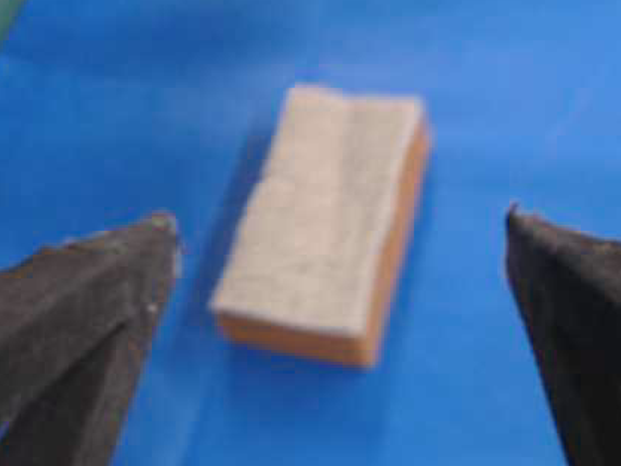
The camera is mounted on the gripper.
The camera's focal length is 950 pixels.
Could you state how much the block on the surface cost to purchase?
The purchase price cannot be determined from the photo.
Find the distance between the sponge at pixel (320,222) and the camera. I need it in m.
0.355 meters.
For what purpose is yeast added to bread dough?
Yeast ferments sugars in the dough and produces carbon dioxide, which causes the bread to rise.
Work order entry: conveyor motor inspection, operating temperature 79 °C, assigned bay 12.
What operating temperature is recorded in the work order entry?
The recorded operating temperature is 79 °C.
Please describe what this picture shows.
The picture shows a rectangular, sponge-like block with a greyish top and orange-brown sides on a blue surface, with dark gripper fingers at the left and right edges.
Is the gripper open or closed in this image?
It is open.
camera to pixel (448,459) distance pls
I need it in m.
0.328 meters.
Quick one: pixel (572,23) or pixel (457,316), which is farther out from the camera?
Pixel (572,23).
